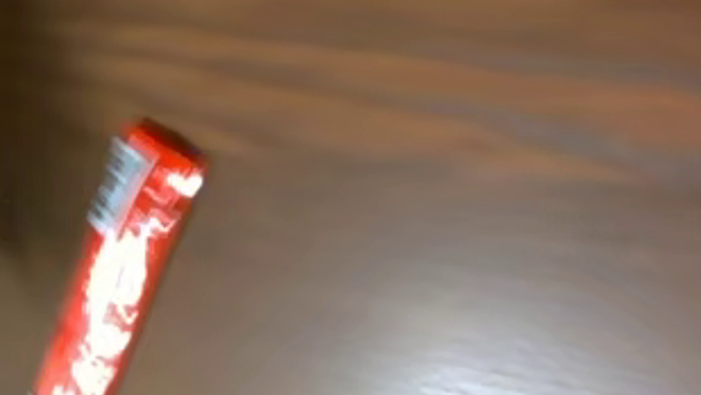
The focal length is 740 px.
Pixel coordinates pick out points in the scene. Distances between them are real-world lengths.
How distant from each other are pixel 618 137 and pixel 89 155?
7.08 inches

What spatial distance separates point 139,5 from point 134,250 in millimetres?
88

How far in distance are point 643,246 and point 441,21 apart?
7.8 centimetres

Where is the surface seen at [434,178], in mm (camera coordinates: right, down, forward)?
(23, -5, 216)

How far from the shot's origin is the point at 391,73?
8.58 inches

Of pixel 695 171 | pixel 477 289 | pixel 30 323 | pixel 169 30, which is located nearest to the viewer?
pixel 695 171

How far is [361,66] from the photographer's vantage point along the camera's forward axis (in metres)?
0.222

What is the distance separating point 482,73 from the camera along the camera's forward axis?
8.19 inches

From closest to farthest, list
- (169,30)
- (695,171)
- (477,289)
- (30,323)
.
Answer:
(695,171) → (477,289) → (169,30) → (30,323)

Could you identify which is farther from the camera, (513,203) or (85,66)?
(85,66)

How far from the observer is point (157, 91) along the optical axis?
9.97 inches

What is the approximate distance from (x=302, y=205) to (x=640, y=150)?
0.311ft

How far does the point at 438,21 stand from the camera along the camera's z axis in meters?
0.211

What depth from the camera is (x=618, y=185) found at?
0.197m

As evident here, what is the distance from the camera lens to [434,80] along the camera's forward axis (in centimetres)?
21.3

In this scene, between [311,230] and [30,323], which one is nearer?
[311,230]

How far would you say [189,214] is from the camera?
0.253 meters

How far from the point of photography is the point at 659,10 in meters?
0.190

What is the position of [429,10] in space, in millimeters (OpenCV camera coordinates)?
(21, -51, 212)

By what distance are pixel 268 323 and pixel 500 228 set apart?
0.082 metres

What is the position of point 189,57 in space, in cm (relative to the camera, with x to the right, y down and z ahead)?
(-5.5, -4.7, 24.6)

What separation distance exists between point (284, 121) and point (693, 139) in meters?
0.110

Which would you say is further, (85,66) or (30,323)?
(30,323)
